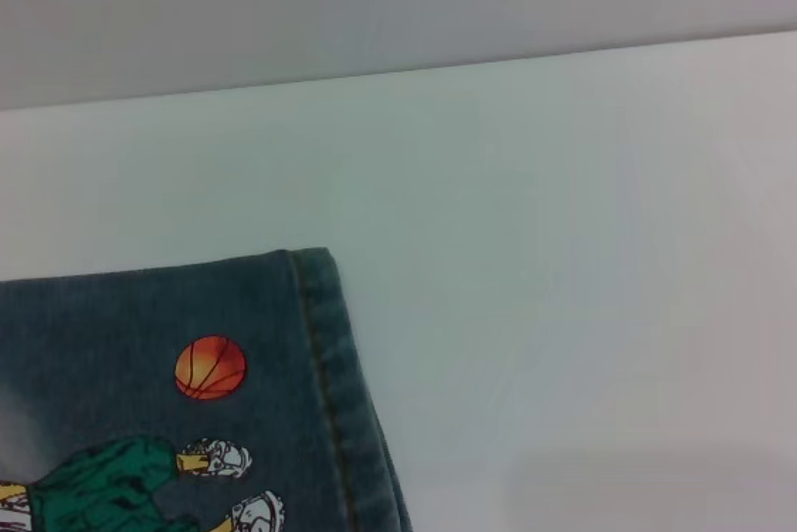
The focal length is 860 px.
1. Could you tell me the width of the ball at pixel (212, 366)?
I'd say 0.028 m.
2. Depth to the leg hem at pixel (322, 342), please.
0.338 m, roughly.
3. distance camera the ball at pixel (212, 366)
0.334 m.
4. Checking: how far is the leg hem at pixel (322, 342) from the ball at pixel (212, 366)?
Somewhere around 0.044 m.
